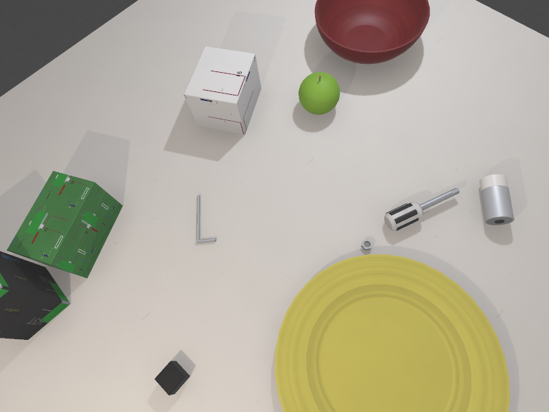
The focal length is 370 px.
Which is closer: the hex key near (198, 224), the bowl near (370, 27)? Use a full sentence. Answer: Of the hex key near (198, 224) and the bowl near (370, 27), the camera is closer to the hex key.
Let me know whether the battery near (496, 200) is farther from the camera than 31 cm. (Y/N) Answer: Y.
At what distance from the camera does the surface at (52, 270) appear? Use a full sentence. Answer: The camera sees the surface at (52, 270) at a depth of 53.0 cm.
